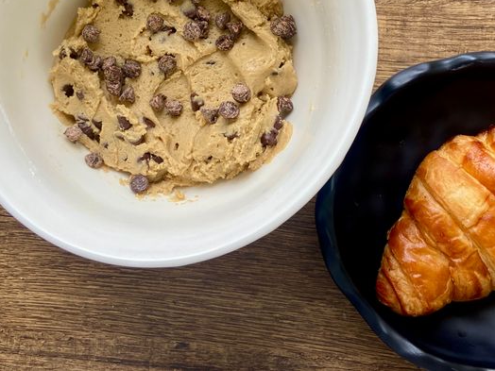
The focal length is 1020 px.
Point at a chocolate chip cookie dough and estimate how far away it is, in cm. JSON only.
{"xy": [177, 73], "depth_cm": 53.3}
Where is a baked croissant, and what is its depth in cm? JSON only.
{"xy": [480, 217], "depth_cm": 52.5}
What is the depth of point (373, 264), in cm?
55.2
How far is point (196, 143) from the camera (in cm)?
52.7
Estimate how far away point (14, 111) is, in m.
0.510
